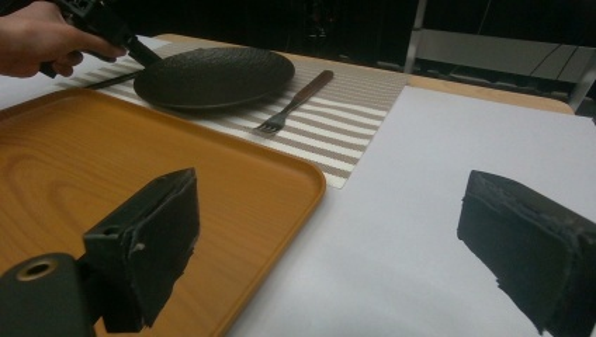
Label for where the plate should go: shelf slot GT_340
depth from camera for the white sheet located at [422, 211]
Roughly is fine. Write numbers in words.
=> Two hundred thirty-eight millimetres
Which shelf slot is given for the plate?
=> The plate should go in shelf slot GT_340.
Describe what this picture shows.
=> A hand holds a black device near a dark plate, with a fork on a striped placemat and a wooden tray in front.
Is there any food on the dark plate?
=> No, the dark plate is empty.
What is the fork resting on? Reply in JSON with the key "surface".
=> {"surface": "striped placemat"}
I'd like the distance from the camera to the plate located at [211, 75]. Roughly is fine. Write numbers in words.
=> Four hundred thirty-nine millimetres
